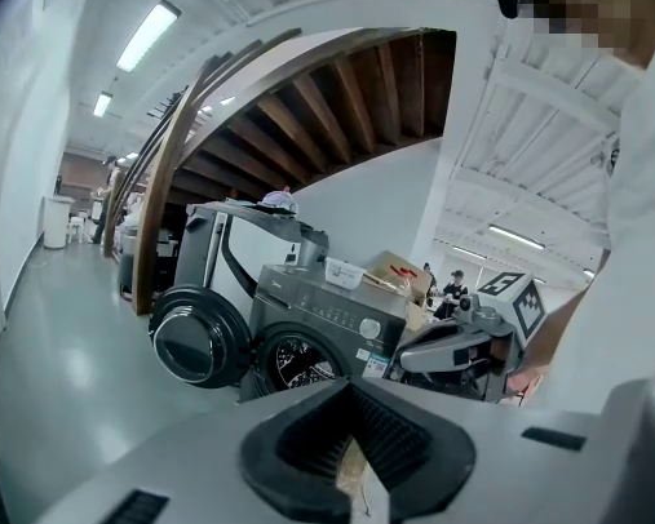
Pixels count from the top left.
Operator: Between the spot at column 375, row 342 and the spot at column 388, row 282, how much farther out is the latter? Measure in feet. No need to be exact. Tell me briefly.
Robot: The spot at column 388, row 282 sits 3 ft further back.
Operator: Between the machine at pixel column 317, row 337 and the spot at column 335, row 194, how much farther out is the latter? Measure in feet. No need to be exact. Tell me briefly.
Robot: The spot at column 335, row 194 sits 5 ft further back.
Operator: Between the spot at column 501, row 305 and the spot at column 323, row 121, how much farther out is the latter? Measure in feet. No need to be exact. Tell me briefly.
Robot: The spot at column 323, row 121 sits 4 ft further back.
Operator: Between the spot at column 421, row 190 and the spot at column 451, row 200, how much farther out is the latter? Measure in feet. No need to be exact. Tell me briefly.
Robot: The spot at column 451, row 200 sits 5 ft further back.
Operator: Work out how far the spot at column 323, row 121 is from the machine at pixel column 317, row 337. Measure in feet. No need to be exact. Tell me briefly.
Robot: That's roughly 5 ft.
Operator: Estimate the distance that separates the spot at column 501, row 305 and the spot at column 388, row 282. Measure in feet. No need to be exact. Tell me briefly.
Robot: The distance is about 4 ft.
Operator: How far is the spot at column 375, row 342 from the spot at column 335, row 194? Measure in feet. No need to be exact. Tell me briefly.
Robot: The distance is about 6 ft.
